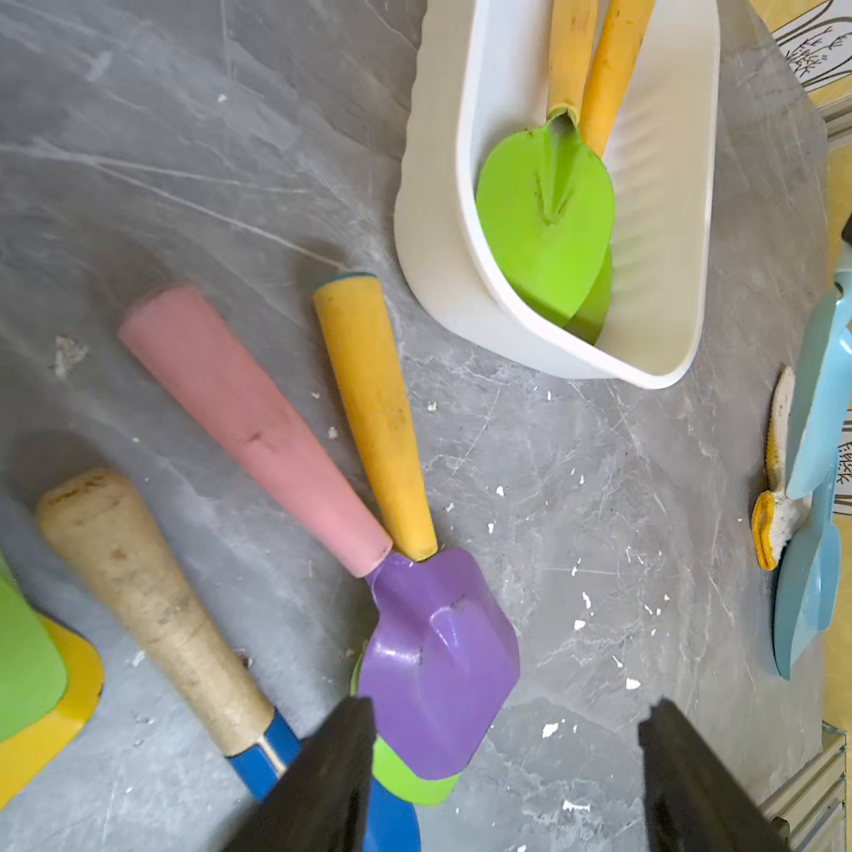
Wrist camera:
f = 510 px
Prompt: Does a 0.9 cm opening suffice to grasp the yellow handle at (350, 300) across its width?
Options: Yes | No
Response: No

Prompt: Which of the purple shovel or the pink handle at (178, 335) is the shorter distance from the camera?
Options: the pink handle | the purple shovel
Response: the pink handle

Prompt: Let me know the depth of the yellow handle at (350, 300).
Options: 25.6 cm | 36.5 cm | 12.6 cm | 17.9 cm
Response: 17.9 cm

